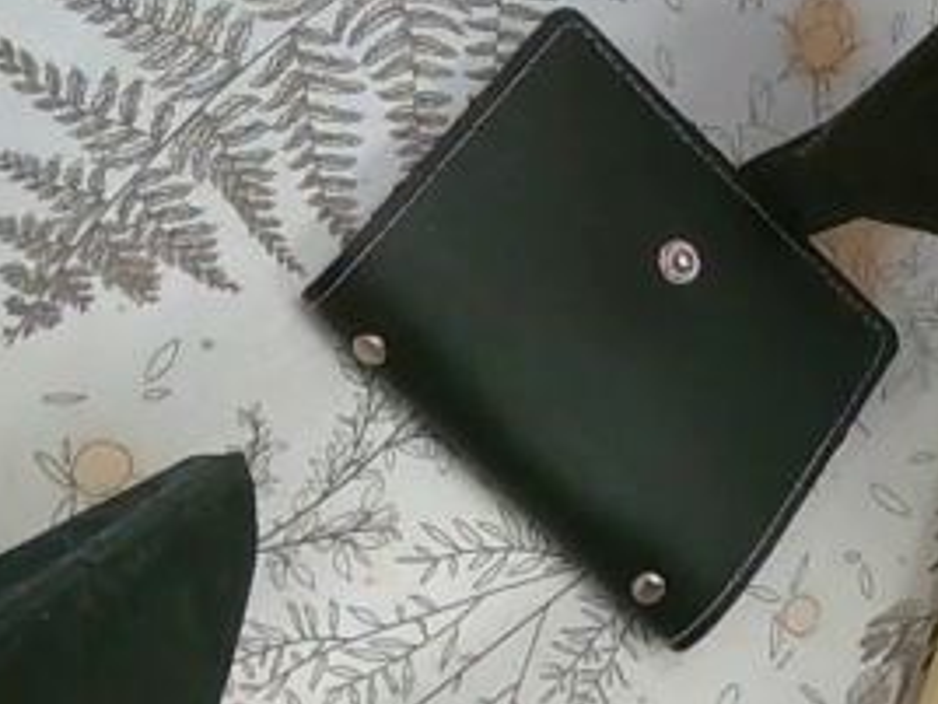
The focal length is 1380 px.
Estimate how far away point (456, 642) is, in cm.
27.1
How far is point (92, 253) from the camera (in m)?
0.25
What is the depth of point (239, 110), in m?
0.26
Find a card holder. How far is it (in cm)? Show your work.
Location: (572, 288)
Edges: (429, 155), (804, 492)
Apparent size = √((804 − 429)² + (492 − 155)²) = 504 px
True size ≈ 10.3 cm
Distance = focal length × true size / apparent size = 1380 × 10.3 / 504 = 28.2 cm
